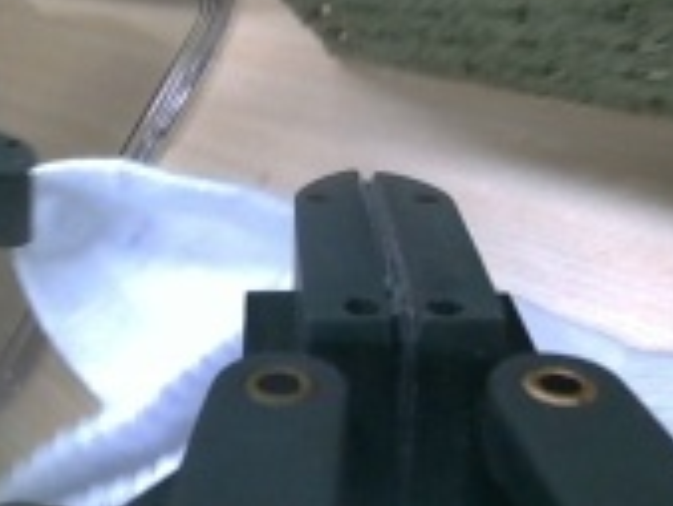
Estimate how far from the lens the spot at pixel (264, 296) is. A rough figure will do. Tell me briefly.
Close to 10 cm.
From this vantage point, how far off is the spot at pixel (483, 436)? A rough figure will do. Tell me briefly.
Estimated at 7 cm.
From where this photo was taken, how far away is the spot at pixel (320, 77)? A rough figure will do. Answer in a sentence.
It's roughly 29 cm from the lens.
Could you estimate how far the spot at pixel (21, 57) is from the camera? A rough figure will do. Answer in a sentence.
It's 41 cm away.
